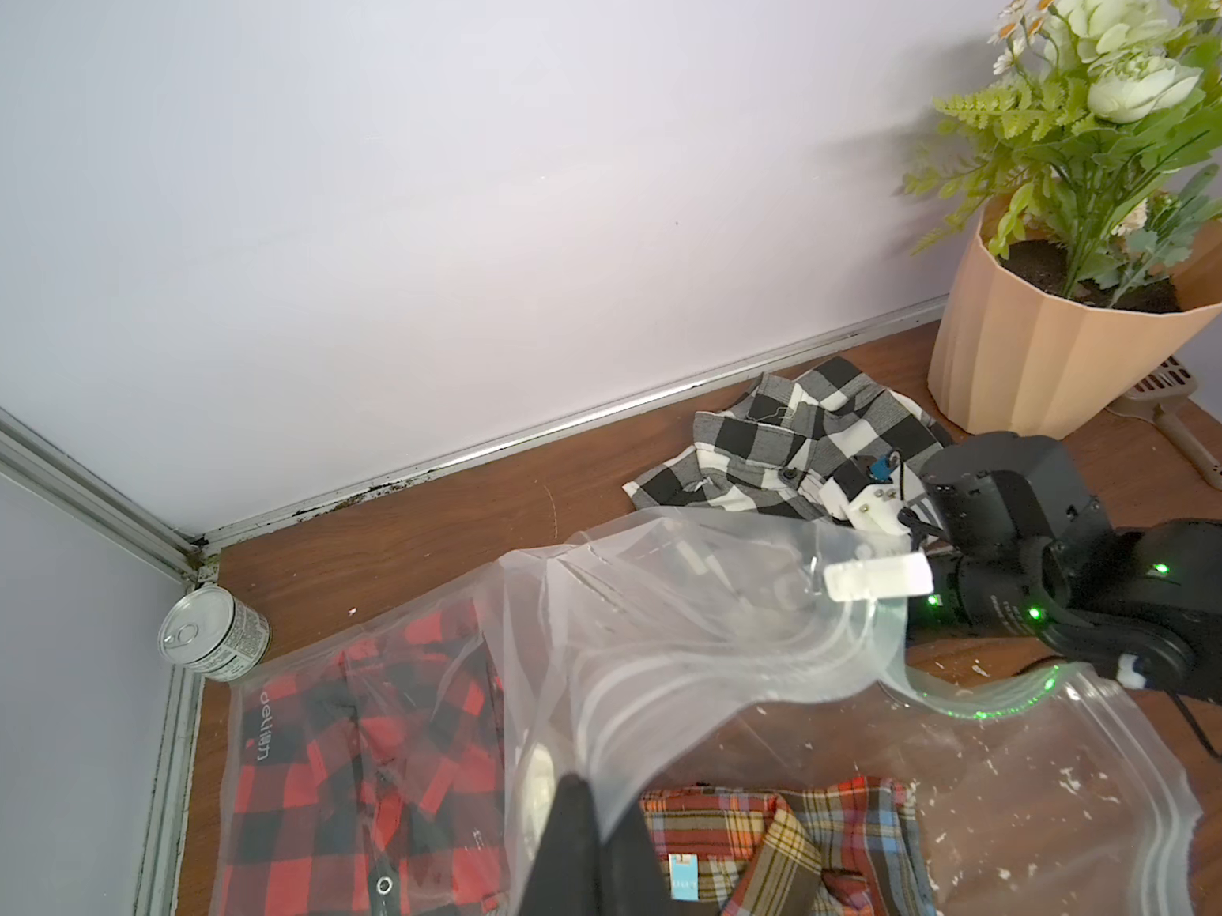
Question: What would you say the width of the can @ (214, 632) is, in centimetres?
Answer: 9.6

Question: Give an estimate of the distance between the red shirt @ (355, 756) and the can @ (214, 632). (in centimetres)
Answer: 18.1

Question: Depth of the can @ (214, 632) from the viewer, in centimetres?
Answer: 51.4

